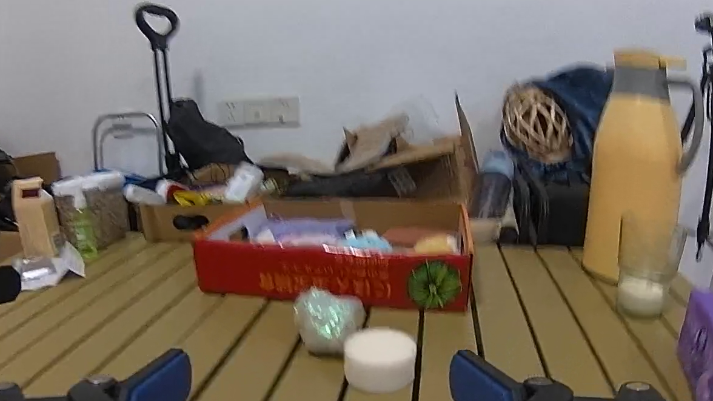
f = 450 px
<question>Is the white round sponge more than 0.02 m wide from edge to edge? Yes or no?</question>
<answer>Yes</answer>
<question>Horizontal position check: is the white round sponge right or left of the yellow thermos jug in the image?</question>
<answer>Left</answer>
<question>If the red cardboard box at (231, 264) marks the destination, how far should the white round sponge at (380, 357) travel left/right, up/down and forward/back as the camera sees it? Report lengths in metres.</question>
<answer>0.15 m to the left, 0.07 m up, 0.18 m forward</answer>
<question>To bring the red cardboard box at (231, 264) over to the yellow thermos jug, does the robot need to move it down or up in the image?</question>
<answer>Up</answer>
